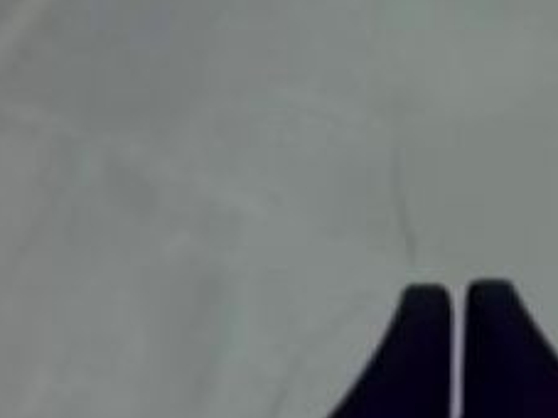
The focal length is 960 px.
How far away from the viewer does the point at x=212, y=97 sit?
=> 420 millimetres.
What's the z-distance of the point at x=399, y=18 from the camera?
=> 474 millimetres.
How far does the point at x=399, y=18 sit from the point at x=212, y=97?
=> 115 millimetres.
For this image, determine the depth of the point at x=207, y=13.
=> 456 millimetres.
